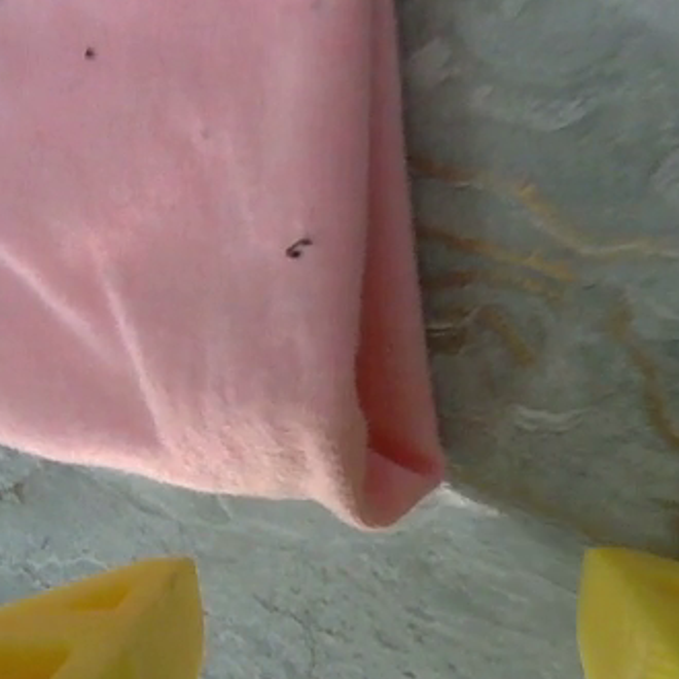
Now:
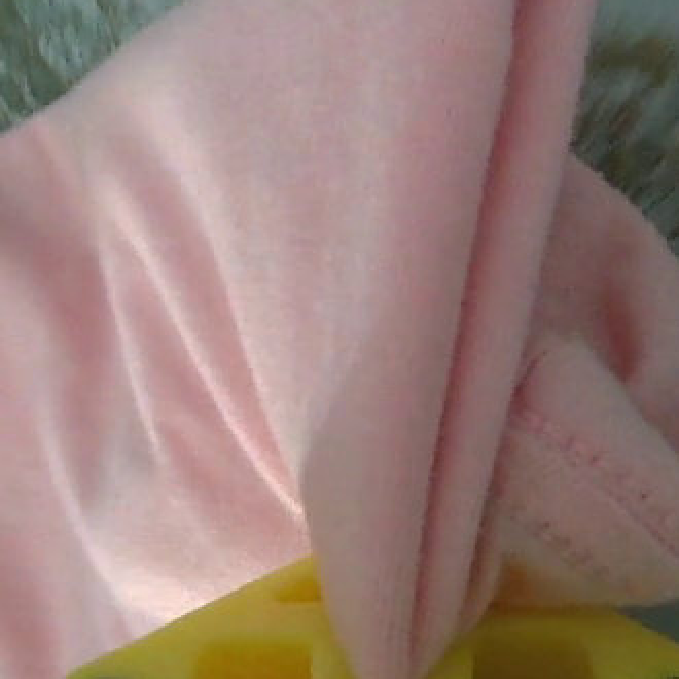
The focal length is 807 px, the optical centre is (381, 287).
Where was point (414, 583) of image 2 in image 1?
moved
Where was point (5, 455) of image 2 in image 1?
out of view
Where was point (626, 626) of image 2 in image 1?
on the gripper
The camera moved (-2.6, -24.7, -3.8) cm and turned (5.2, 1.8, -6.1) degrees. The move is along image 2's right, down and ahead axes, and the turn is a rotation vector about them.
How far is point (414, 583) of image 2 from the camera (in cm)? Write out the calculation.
Match in image 1: it moved, so can't triangulate
Estimated depth ≈ 7.0 cm
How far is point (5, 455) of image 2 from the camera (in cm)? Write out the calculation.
Match in image 1: out of view, so can't triangulate
Estimated depth ≈ 19.2 cm
